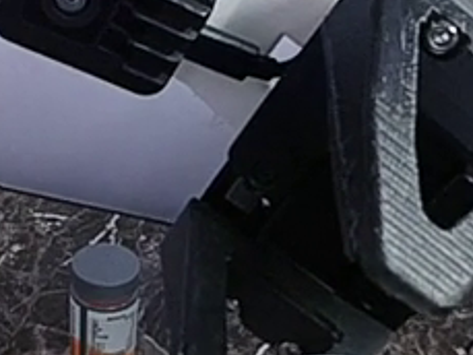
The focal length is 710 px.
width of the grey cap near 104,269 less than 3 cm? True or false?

false

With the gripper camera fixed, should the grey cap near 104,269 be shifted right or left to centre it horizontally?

right

